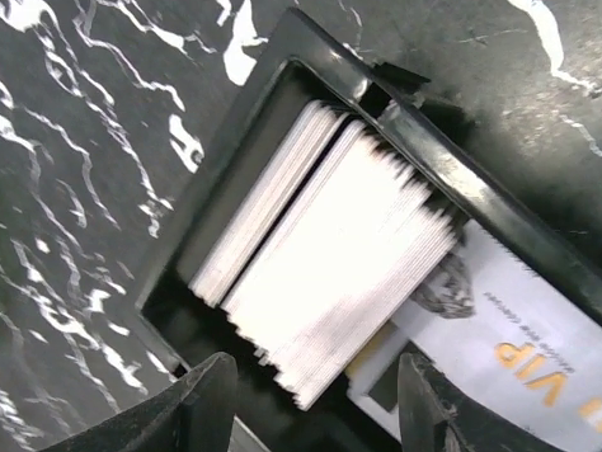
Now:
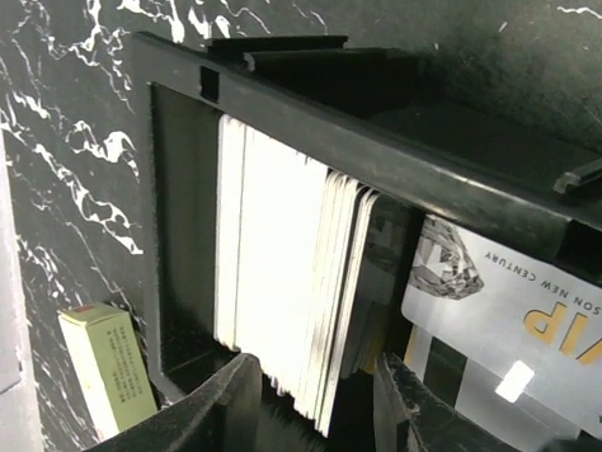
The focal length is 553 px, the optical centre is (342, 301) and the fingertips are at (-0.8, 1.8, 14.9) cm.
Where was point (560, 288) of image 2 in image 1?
[536, 334]
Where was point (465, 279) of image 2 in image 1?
[459, 306]
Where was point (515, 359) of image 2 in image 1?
[476, 374]
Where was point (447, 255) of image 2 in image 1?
[451, 284]
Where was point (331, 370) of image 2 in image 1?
[335, 356]
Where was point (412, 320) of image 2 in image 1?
[395, 322]
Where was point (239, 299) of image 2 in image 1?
[251, 268]
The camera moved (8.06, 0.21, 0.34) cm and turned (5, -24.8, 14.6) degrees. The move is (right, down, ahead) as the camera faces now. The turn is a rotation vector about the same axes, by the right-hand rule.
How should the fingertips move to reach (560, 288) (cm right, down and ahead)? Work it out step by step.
Match in image 1: (536, 334)
Lens distortion: small
With the camera's turn undone = (536, 334) rotated by (-5, 24.8, -14.6) degrees = (889, 297)
Disparity in x = 889 - 560 = 329 px
Pixels from centre = 889 - 342 = 547 px
Depth = (focal length * move right - pixels from centre * move ahead) / disparity = (553 * 8.06 - 547 * 0.34) / 329 = (4457.18 - 185.98) / 329 = 4271.2 / 329 = 13.0 cm
Right of the camera = (x - centre x) * depth / focal length = (560 - 342) * 13.0 / 553 = 5.1 cm
Down from the camera = (y - centre y) * depth / focal length = (288 - 301) * 13.0 / 553 = -0.3 cm
Offset = (right, down, depth) - fingertips = (5.1, -0.3, 13.0) - (-0.8, 1.8, 14.9) = (5.9, -2.1, -1.9) cm
Is that point where the fingertips would close? no
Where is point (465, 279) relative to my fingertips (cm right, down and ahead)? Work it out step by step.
Match in image 1: (459, 306)
Lens distortion: small
With the camera's turn undone = (459, 306) rotated by (-5, 24.8, -14.6) degrees = (756, 289)
Disparity in x = 756 - 465 = 291 px
Pixels from centre = 756 - 342 = 414 px
Depth = (focal length * move right - pixels from centre * move ahead) / disparity = (553 * 8.06 - 414 * 0.34) / 291 = (4457.18 - 140.76) / 291 = 4316.42 / 291 = 14.8 cm
Right of the camera = (x - centre x) * depth / focal length = (465 - 342) * 14.8 / 553 = 3.3 cm
Down from the camera = (y - centre y) * depth / focal length = (279 - 301) * 14.8 / 553 = -0.6 cm
Offset = (right, down, depth) - fingertips = (3.3, -0.6, 14.8) - (-0.8, 1.8, 14.9) = (4.1, -2.4, -0.1) cm
Is that point where the fingertips would close? no
